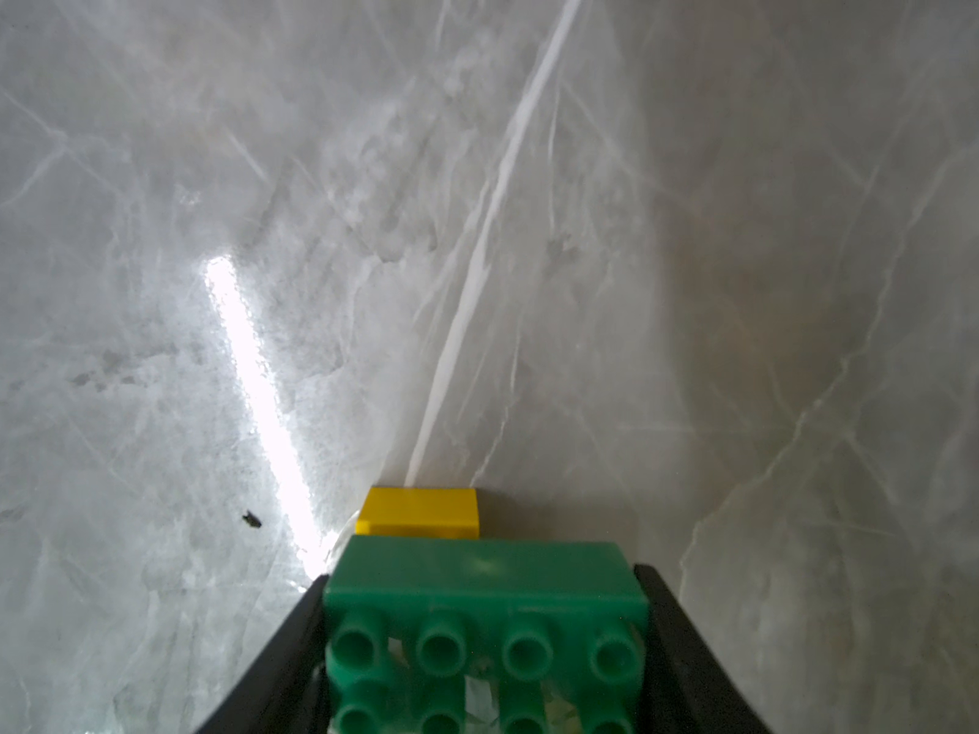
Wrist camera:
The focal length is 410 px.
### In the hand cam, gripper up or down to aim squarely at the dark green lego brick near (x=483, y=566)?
up

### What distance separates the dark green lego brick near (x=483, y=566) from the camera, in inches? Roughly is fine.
3

